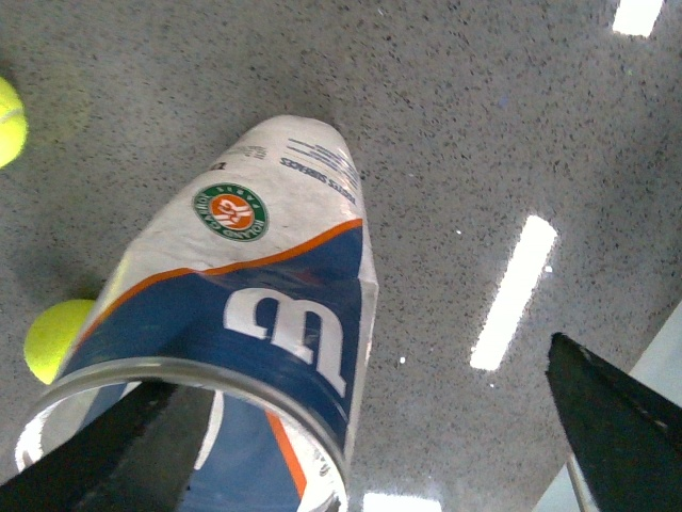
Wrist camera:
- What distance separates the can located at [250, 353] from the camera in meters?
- 0.086 meters from the camera.
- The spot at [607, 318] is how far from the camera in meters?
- It's roughly 0.318 meters from the lens.
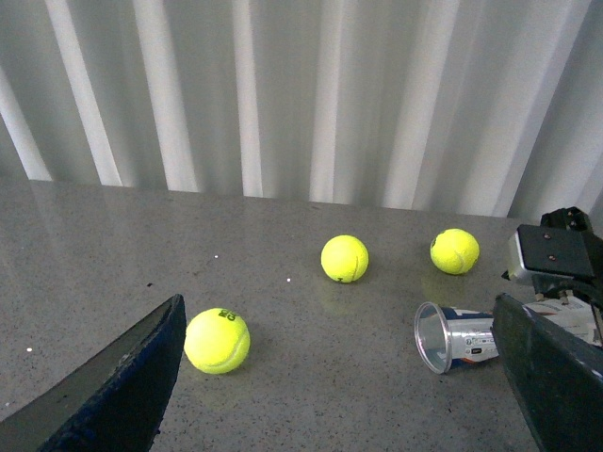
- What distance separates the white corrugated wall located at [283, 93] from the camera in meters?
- 0.663 meters from the camera.
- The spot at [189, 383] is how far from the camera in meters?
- It's roughly 0.389 meters from the lens.
